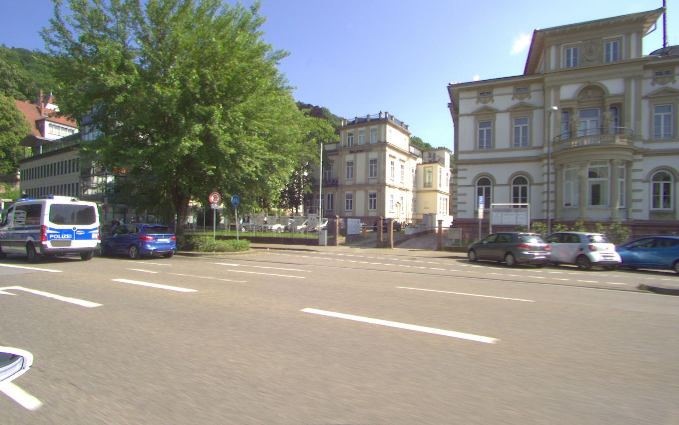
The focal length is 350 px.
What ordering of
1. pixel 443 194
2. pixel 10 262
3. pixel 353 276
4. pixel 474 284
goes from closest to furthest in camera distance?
pixel 474 284 < pixel 353 276 < pixel 10 262 < pixel 443 194

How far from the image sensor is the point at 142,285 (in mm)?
7967

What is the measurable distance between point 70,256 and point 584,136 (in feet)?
102

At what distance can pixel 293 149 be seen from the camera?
20599 mm

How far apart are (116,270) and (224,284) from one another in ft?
15.9

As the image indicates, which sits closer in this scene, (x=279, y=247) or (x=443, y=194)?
(x=279, y=247)

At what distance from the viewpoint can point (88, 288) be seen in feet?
25.0

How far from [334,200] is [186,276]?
3931 centimetres

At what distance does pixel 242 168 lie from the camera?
68.9 ft

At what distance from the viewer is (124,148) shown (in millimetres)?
17831

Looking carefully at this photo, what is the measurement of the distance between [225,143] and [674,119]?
27.8m

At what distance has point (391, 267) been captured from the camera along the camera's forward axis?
13.5 m

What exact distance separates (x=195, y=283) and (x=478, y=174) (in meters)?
23.5

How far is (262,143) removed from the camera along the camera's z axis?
16.9m

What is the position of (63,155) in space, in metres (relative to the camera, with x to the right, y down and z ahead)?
(-41.03, -9.09, 51.53)

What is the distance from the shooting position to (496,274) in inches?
478

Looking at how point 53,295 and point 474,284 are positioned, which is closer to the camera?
point 53,295

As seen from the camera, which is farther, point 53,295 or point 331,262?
point 331,262

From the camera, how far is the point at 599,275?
42.0 ft

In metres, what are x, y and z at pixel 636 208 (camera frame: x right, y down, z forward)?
(18.93, -0.67, 22.21)

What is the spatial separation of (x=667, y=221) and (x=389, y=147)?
1124 inches

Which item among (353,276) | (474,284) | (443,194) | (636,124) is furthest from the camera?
(443,194)

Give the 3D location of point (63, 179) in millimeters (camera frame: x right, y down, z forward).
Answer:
(-40893, -5650, 51396)
